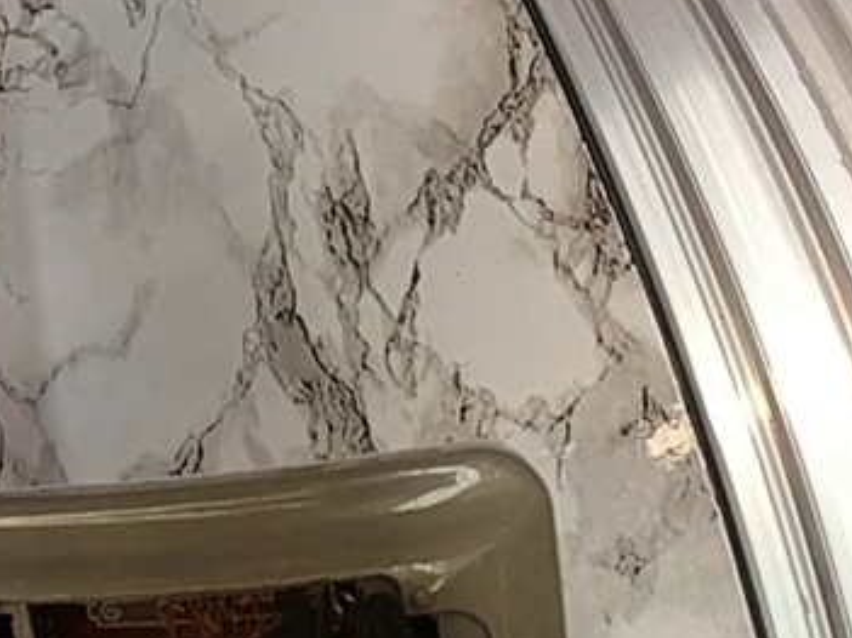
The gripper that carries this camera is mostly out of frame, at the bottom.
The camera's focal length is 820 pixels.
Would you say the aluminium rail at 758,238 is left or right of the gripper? Right.
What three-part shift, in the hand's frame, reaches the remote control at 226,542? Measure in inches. Left: 0.6 inches, up: 0.3 inches, forward: 0.3 inches.
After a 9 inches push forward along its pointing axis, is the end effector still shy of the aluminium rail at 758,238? Nope.
